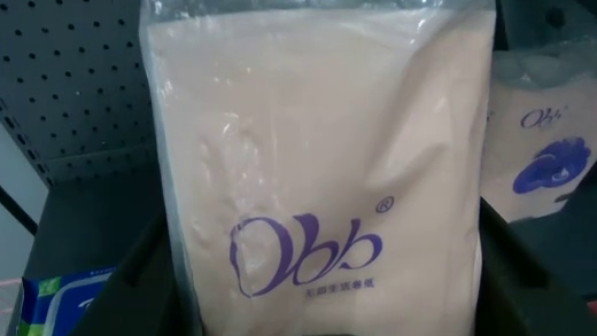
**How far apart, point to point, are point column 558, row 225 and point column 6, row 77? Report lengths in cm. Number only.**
67.7

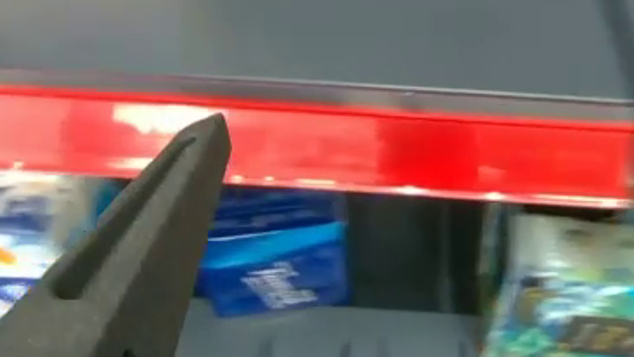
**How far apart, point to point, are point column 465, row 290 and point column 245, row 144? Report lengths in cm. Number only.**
46.1

